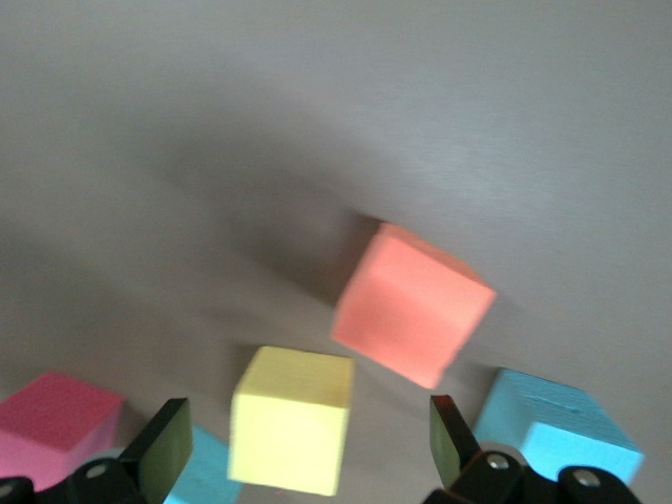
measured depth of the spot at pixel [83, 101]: 244 mm
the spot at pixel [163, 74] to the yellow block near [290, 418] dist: 211 mm
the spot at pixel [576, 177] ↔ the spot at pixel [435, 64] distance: 104 mm
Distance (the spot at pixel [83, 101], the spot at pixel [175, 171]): 69 mm
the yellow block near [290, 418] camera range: 223 mm
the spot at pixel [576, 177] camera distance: 233 mm
